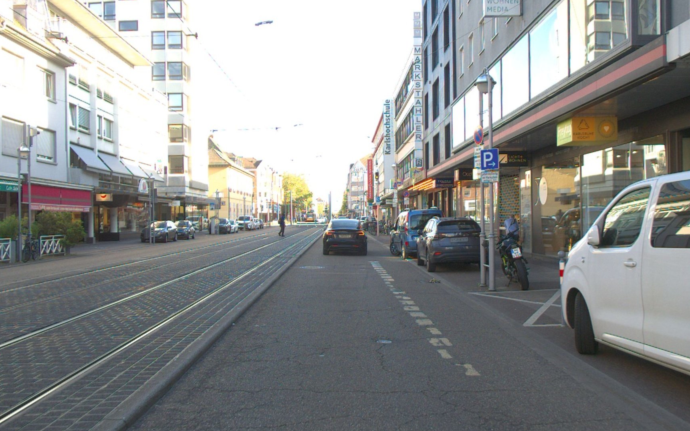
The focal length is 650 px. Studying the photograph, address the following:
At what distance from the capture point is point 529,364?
6.90 meters

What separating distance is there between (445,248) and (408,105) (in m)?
45.6

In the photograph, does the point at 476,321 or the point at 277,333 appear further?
the point at 476,321

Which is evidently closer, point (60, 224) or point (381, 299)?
point (381, 299)

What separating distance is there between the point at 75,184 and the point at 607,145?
29.5m

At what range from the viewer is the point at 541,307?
11.0 meters

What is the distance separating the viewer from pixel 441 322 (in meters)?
9.65

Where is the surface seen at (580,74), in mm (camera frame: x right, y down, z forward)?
(5553, -3157, 15129)

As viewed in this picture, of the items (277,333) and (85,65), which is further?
(85,65)

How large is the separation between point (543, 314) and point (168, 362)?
20.0 feet

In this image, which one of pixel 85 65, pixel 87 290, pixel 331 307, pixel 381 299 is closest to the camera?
pixel 331 307

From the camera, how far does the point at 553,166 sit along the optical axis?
21338mm

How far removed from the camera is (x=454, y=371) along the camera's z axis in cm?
663

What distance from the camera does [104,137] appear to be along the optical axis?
46540 millimetres

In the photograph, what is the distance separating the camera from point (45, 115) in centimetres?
3631

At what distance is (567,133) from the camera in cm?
1446

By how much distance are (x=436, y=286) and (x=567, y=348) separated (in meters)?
7.44

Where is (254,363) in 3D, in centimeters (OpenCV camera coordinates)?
(-97, 152, 698)

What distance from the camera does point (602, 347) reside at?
736 cm

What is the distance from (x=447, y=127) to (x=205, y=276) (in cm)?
2504

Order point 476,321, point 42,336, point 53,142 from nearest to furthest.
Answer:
point 42,336 < point 476,321 < point 53,142

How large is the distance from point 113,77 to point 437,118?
24.0 m

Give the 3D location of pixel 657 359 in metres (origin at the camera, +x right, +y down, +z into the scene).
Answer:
(2.82, 1.24, 5.80)
